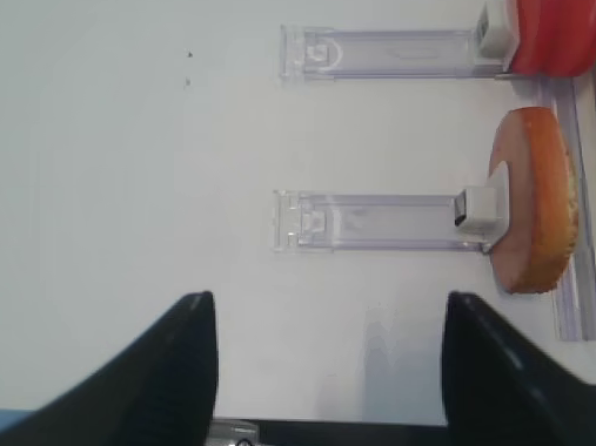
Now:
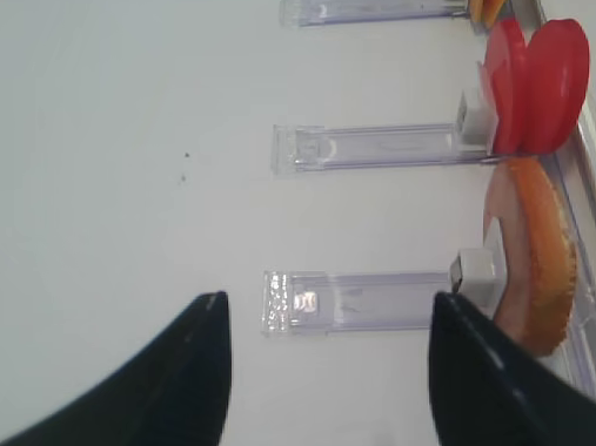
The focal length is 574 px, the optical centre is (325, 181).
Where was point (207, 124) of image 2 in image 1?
[209, 21]
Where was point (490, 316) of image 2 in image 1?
[488, 246]
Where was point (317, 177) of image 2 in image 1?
[326, 88]
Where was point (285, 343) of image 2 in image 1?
[292, 259]
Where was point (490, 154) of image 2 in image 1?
[507, 70]
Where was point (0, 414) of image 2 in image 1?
[34, 316]
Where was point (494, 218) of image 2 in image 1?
[503, 162]
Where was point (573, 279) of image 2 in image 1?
[572, 245]
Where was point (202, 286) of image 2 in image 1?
[213, 201]
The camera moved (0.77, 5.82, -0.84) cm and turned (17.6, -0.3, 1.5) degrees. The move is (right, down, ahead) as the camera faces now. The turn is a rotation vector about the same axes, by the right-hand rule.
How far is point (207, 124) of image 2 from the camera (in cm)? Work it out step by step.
Same point in image 1: (209, 21)
Lens distortion: small
Without the rotation = (209, 21) rotated by (-17.6, 0.3, -1.5) degrees = (214, 204)
Shift in y = 204 - 124 = 80 px
Pixels from centre = 204 - 181 = 23 px
Depth = (focal length · move down - pixels from centre · move ahead) / shift = (574 · 5.82 - 23 · (-0.84)) / 80 = (3340.68 - (-19.32)) / 80 = 3360 / 80 = 42.0 cm
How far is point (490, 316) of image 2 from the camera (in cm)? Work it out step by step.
Same point in image 1: (488, 246)
Lens distortion: small
Without the rotation = (488, 246) rotated by (-17.6, 0.3, -1.5) degrees = (510, 433)
Shift in y = 433 - 316 = 117 px
Pixels from centre = 433 - 181 = 252 px
Depth = (focal length · move down - pixels from centre · move ahead) / shift = (574 · 5.82 - 252 · (-0.84)) / 117 = (3340.68 - (-211.68)) / 117 = 3552.36 / 117 = 30.4 cm
